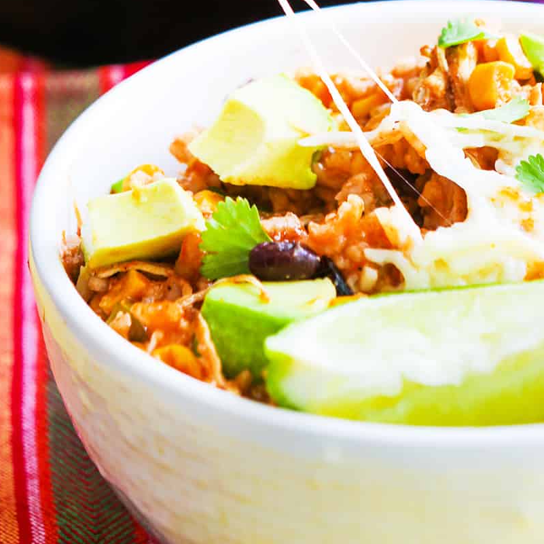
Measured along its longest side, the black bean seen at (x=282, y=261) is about 12 millimetres.
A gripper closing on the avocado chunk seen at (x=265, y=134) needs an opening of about 21 millimetres.
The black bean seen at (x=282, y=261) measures 7 millimetres across.
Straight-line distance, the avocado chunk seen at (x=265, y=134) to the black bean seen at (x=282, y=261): 35 millimetres.
